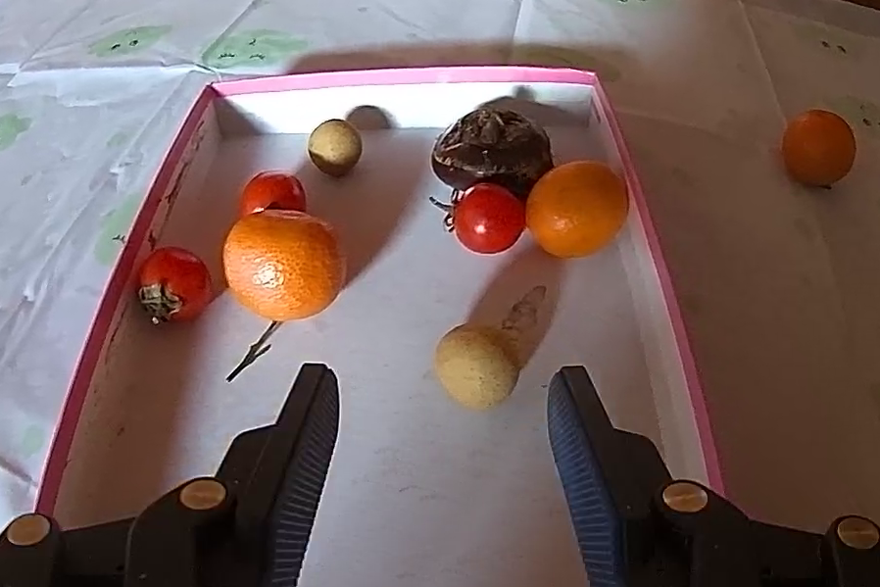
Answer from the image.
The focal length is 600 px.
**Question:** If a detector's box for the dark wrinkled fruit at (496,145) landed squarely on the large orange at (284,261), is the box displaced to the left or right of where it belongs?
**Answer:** left

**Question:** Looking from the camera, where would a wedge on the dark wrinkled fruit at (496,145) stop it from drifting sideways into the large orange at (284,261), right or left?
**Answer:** left

